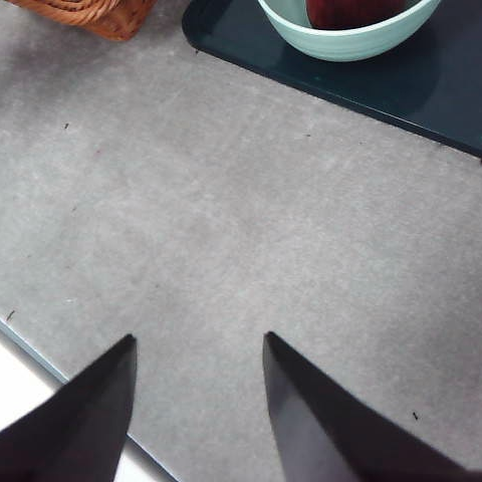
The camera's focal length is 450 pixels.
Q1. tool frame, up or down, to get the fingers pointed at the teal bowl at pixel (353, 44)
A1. up

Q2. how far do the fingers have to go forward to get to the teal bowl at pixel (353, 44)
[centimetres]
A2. 17.9 centimetres

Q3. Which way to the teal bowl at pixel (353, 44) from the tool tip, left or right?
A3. right

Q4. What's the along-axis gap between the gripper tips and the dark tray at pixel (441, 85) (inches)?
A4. 7.6 inches

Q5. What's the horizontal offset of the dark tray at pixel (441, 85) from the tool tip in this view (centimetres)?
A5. right 15.1 centimetres

